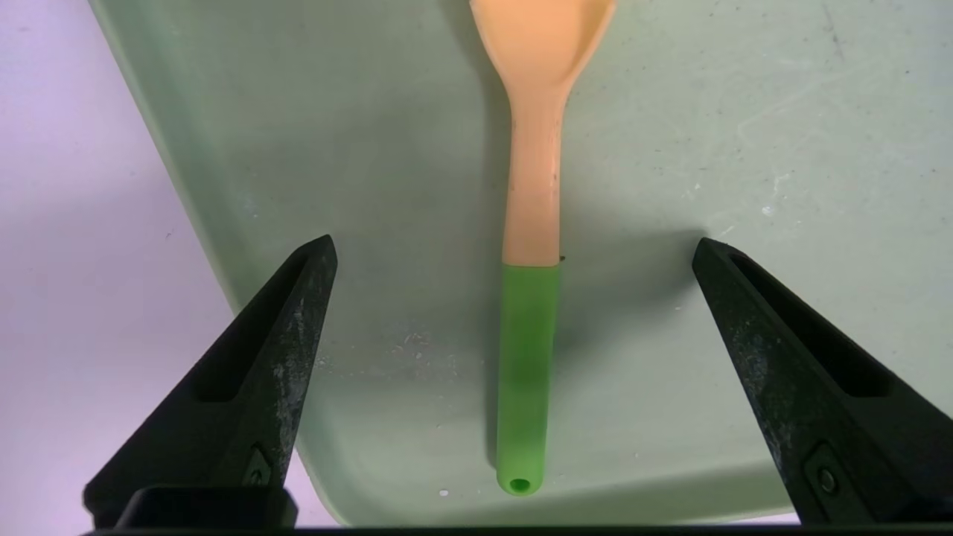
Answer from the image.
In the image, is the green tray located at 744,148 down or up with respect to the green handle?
Up

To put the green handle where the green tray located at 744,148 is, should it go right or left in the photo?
Right

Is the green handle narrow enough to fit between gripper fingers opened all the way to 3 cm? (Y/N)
Y

